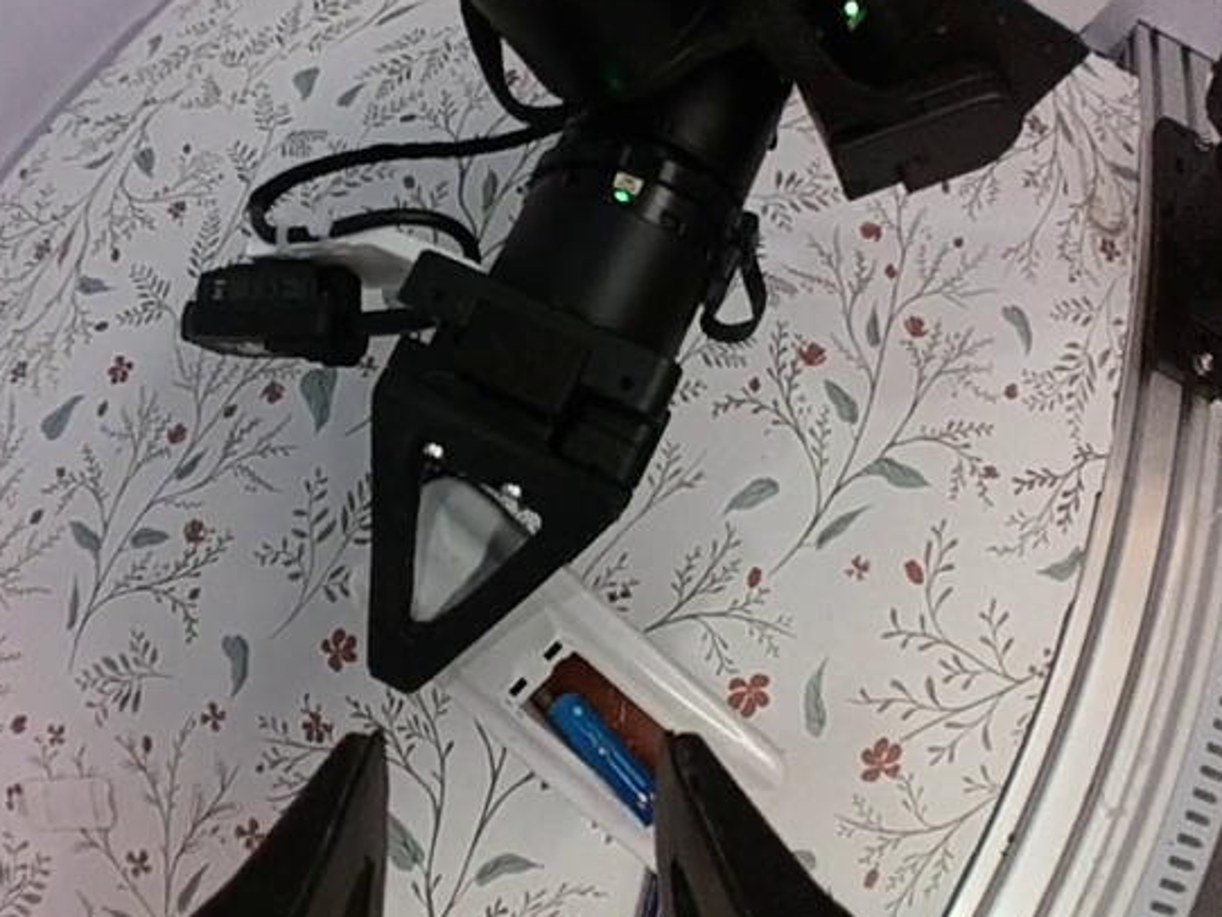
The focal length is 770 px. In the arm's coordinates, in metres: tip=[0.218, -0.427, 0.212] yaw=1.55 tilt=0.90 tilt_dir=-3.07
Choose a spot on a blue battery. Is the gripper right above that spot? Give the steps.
Blue battery: at (574, 719)
Going straight down, the gripper lands at: (569, 752)
Error right in the image ~ 0.002 m
Error up in the image ~ 0.009 m
Image right, in the arm's axes = (cos(yaw), sin(yaw)) = (cos(1.55), sin(1.55)) = (0.021, 1.000)
Image up, in the arm's axes = (-sin(yaw), cos(yaw)) = (-1.000, 0.021)
Move = error right * image right + error up * image up = 0.002 * (0.021, 1.000) + 0.009 * (-1.000, 0.021) = (-0.009, 0.002) m
Goal = tip + move = (0.218, -0.427) + (-0.009, 0.002) = (0.209, -0.425) m
Length of the move = sqrt((-0.009)**2 + 0.002**2) = 0.009 m
Lined up (within 0.02 m)? 0.009 < 0.02, so yes
